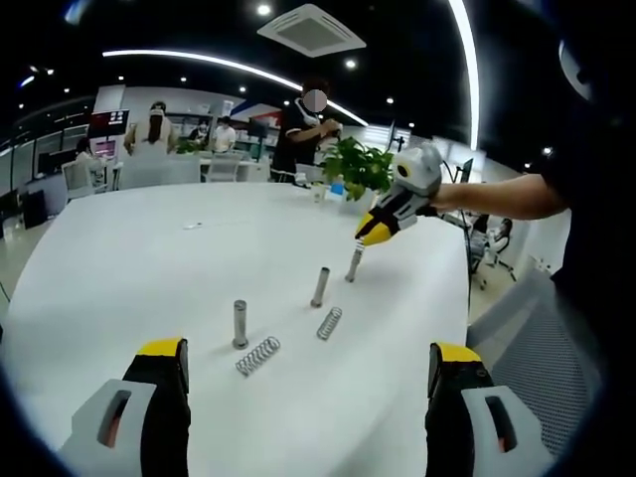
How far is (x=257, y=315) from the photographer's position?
0.798ft

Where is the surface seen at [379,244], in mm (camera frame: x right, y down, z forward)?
(184, -5, 581)

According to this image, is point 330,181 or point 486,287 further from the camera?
point 486,287

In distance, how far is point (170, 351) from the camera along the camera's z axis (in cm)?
7.4

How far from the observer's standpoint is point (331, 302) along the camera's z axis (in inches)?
11.75

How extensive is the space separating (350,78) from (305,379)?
4838 millimetres

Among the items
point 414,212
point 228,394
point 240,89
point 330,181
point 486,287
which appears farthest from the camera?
point 240,89

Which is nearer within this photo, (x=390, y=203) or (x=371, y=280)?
(x=390, y=203)

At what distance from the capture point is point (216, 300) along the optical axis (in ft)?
0.812

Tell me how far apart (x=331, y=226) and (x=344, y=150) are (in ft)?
1.342

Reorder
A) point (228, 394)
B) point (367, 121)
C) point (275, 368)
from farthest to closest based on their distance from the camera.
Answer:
point (367, 121) > point (275, 368) > point (228, 394)

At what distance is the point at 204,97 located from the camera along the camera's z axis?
3503mm

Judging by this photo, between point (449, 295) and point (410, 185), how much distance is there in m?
0.256

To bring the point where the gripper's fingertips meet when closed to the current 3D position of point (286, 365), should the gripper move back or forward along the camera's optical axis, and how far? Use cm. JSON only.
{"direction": "forward", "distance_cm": 6.9}

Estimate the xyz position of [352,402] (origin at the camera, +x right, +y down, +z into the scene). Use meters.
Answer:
(0.035, 0.145, 0.154)

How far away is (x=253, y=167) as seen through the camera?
9.857ft

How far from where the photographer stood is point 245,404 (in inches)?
5.26

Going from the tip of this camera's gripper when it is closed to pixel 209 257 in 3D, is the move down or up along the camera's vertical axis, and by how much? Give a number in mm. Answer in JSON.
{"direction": "up", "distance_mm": 39}

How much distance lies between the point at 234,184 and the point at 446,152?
15.970 feet

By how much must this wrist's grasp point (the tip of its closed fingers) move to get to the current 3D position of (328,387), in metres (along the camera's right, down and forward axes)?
(0.010, 0.076, 0.053)

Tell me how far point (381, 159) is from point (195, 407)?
931mm

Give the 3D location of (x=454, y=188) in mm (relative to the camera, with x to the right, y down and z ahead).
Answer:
(250, -104, 305)

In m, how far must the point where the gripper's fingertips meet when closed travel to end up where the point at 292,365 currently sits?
0.097

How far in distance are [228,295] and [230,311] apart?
3.2cm

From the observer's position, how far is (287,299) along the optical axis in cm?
28.6

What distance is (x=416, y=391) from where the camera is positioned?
16.7cm

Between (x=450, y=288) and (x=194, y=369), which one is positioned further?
(x=450, y=288)
